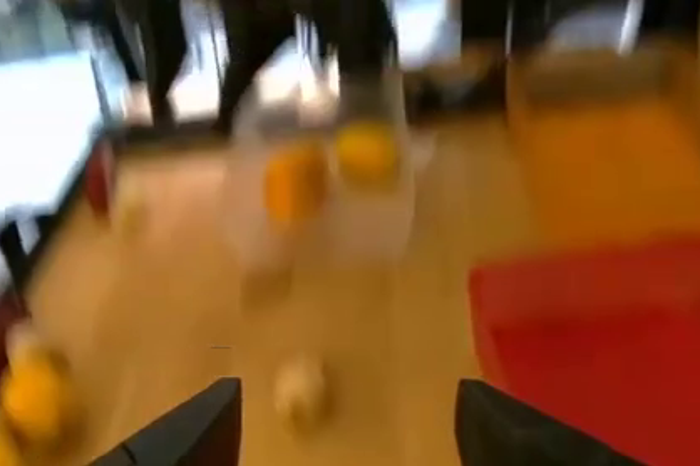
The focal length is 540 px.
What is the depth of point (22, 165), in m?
2.604
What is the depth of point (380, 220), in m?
0.482
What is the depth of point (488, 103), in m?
0.658
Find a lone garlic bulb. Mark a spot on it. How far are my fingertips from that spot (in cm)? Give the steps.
Where the fingertips would meet: at (355, 402), depth: about 11.0 cm
Lone garlic bulb: at (298, 389), depth: about 39.0 cm
Forward = object depth - fingertip depth = 39.0 - 11.0 = 28.0 cm
Right of the fingertips: about -1.4 cm
Down from the fingertips: about 4.0 cm
Straight-line distance = sqrt(forward^2 + right^2 + down^2) = sqrt(28.0^2 + (-1.4)^2 + 4.0^2) = 28.3 cm
